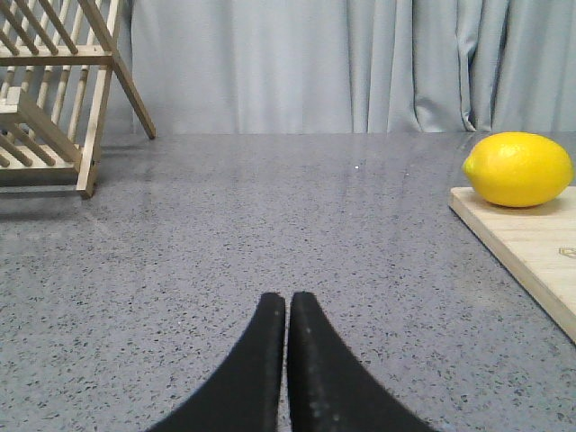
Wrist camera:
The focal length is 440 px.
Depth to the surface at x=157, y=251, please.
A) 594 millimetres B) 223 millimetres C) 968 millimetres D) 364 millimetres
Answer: D) 364 millimetres
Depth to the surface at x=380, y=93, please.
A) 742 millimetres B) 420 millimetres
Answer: A) 742 millimetres
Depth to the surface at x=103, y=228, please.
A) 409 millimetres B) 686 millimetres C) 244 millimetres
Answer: A) 409 millimetres
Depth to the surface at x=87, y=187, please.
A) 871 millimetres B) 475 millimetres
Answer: B) 475 millimetres
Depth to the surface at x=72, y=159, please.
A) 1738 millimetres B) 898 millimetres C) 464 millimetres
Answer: C) 464 millimetres
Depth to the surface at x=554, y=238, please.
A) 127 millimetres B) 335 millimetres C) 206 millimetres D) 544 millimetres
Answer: B) 335 millimetres
